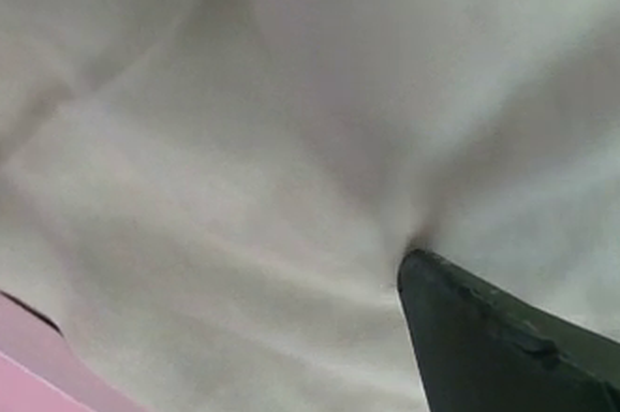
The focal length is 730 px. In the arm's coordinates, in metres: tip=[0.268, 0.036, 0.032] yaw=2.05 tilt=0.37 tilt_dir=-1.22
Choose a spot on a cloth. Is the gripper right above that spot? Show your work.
Cloth: at (289, 0)
Where the gripper would land: (217, 219)
Gap right in the picture ≈ 0.009 m
Gap up in the picture ≈ 0.054 m
Picture right, in the arm's axes = (cos(yaw), sin(yaw)) = (cos(2.05), sin(2.05)) = (-0.461, 0.887)
Picture up, in the arm's axes = (-sin(yaw), cos(yaw)) = (-0.887, -0.461)
Move = gap right * picture right + gap up * picture up = 0.009 * (-0.461, 0.887) + 0.054 * (-0.887, -0.461) = (-0.052, -0.017) m
New position = tip + move = (0.268, 0.036) + (-0.052, -0.017) = (0.216, 0.019) m
Length of the move = sqrt((-0.052)^2 + (-0.017)^2) = 0.055 m
Lined up (within 0.02 m)? 0.055 >= 0.02, so no
